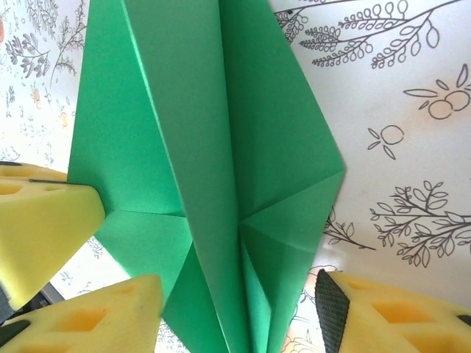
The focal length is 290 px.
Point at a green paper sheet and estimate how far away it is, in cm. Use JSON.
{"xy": [232, 185], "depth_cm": 10.0}
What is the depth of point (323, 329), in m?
0.088
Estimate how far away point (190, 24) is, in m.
0.073
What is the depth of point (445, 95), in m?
0.073
